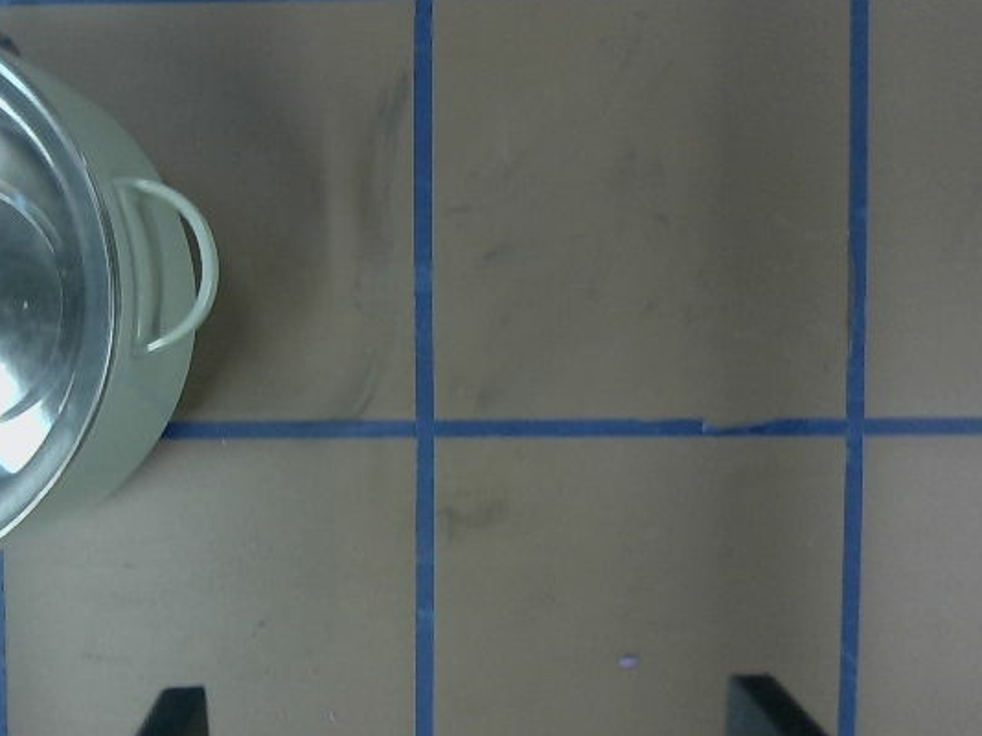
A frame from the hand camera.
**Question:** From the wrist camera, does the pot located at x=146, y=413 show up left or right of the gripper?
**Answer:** Left.

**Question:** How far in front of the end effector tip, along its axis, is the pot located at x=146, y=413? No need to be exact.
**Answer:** Approx. 0.24 m.

